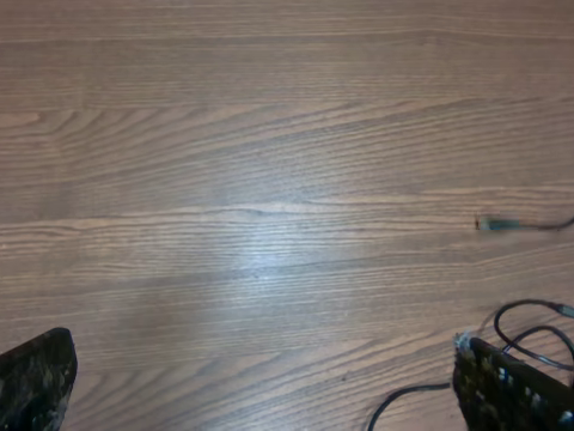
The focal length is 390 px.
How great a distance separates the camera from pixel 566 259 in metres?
0.499

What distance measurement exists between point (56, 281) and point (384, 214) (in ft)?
1.208

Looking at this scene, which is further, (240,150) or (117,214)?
(240,150)

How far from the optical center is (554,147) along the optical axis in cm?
52.9

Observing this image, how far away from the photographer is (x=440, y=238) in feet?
1.557

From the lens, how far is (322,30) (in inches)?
19.78

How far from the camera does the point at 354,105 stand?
0.489 meters

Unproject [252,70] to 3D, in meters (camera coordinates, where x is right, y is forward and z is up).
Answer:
(-0.042, 0.474, 0.178)

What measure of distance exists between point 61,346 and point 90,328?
346 millimetres

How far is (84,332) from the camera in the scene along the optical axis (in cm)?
38.5

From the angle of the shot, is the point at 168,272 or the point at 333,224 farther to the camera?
the point at 333,224

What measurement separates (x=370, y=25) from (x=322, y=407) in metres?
0.472

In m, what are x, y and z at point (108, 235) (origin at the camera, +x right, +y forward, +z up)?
(-0.191, 0.407, -0.021)

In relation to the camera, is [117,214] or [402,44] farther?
[402,44]

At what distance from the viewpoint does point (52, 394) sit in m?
0.083

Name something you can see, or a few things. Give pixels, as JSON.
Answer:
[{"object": "looped cord", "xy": [533, 303]}]

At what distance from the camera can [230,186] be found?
0.441 metres

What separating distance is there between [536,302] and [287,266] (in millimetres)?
308
